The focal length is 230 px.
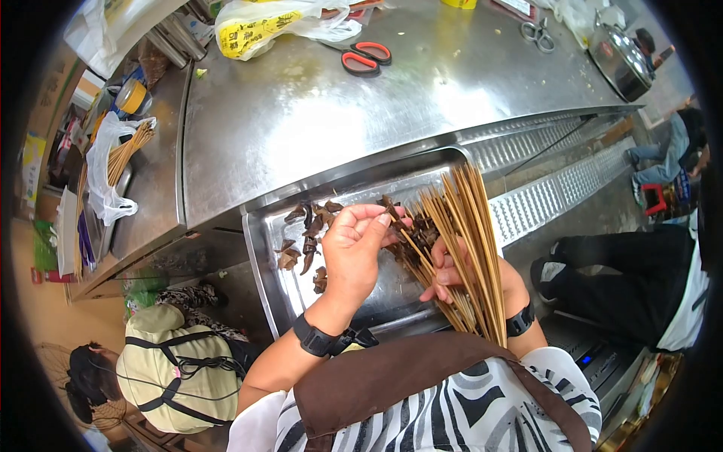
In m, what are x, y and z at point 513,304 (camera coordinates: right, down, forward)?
(0.204, 0.117, 0.252)

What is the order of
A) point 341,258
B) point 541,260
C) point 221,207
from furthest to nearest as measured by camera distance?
point 541,260 → point 221,207 → point 341,258

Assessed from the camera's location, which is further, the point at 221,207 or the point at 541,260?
the point at 541,260

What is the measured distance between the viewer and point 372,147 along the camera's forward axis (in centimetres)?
28.9

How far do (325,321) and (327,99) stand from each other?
0.973 ft

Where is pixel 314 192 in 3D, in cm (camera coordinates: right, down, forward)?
(-8.5, -4.6, 39.9)

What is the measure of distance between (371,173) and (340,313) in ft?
0.785

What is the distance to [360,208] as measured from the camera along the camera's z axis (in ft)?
0.868

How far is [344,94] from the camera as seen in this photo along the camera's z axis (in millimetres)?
301

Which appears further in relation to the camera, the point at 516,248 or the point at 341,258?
the point at 516,248

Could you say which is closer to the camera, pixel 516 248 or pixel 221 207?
pixel 221 207

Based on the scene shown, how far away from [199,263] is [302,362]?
103.9cm

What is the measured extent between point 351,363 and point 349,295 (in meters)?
0.078

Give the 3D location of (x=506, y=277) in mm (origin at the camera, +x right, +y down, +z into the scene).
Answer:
(178, 74, 244)

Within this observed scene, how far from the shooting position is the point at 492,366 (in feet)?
0.574

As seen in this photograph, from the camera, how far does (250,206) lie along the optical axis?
349 millimetres

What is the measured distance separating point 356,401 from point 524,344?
0.855 feet

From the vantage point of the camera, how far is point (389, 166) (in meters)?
0.388

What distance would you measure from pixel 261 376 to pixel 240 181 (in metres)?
0.275

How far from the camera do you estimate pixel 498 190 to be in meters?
1.062

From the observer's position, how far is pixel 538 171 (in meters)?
1.040

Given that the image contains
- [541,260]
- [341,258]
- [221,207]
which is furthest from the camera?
[541,260]

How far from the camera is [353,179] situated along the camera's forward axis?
39.2 centimetres
